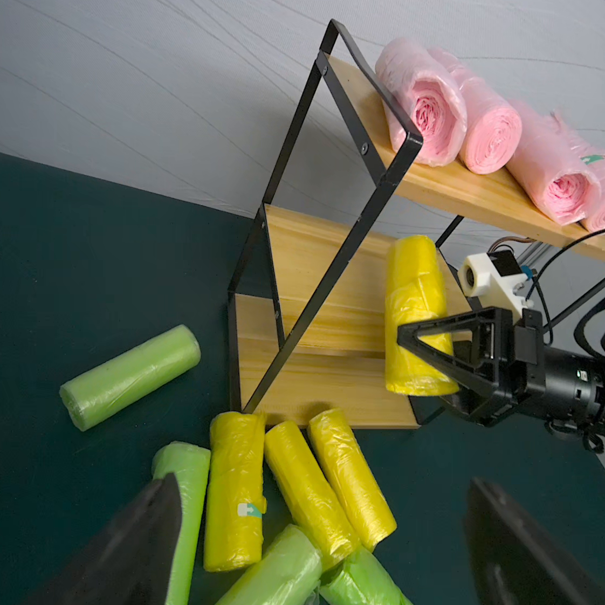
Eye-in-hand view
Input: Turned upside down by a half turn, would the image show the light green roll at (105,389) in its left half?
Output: no
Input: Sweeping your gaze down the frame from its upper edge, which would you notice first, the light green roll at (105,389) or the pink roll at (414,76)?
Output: the pink roll
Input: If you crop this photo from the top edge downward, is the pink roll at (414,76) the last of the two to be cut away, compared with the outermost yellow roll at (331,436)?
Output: no
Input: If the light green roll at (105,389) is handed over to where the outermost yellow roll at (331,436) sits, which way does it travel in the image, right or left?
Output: right
